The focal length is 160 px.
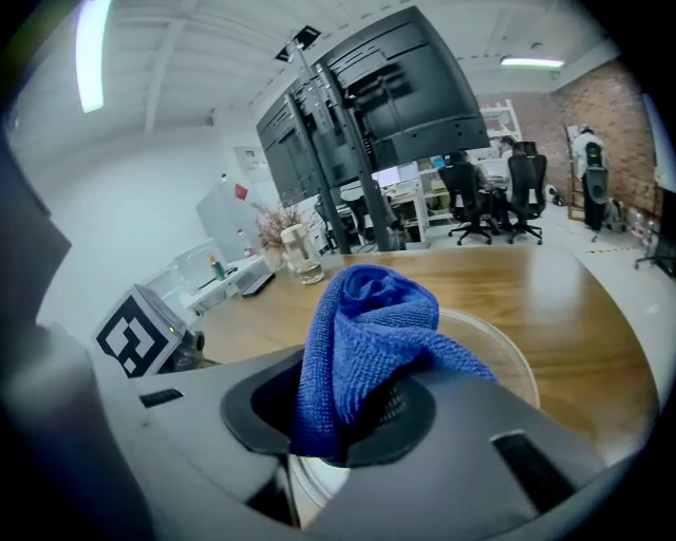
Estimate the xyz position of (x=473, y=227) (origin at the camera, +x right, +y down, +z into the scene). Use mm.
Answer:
(1833, -536, 1690)

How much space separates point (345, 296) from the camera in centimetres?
10.1

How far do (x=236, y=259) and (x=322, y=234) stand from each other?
1.876m

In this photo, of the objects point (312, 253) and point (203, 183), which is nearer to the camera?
point (312, 253)

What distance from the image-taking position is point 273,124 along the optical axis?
749 millimetres

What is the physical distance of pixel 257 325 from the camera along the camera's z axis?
13.00 inches

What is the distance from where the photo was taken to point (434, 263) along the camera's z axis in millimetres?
322

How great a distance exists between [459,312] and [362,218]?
1.890 meters

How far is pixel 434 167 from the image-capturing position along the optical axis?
213.0cm

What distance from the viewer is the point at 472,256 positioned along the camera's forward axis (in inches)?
11.37

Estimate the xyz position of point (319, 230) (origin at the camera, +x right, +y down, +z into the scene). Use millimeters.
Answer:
(-307, -730, 3063)

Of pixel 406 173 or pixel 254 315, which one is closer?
pixel 254 315

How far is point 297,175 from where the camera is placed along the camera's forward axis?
0.835 m

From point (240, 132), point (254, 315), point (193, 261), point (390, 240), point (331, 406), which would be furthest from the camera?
point (240, 132)

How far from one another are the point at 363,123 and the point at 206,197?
158.3 centimetres

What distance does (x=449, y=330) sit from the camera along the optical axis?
0.546 feet

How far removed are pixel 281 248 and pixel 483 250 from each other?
21.86 inches

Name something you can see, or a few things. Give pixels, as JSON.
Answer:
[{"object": "glass", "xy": [499, 349]}, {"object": "cloth", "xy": [364, 328]}]
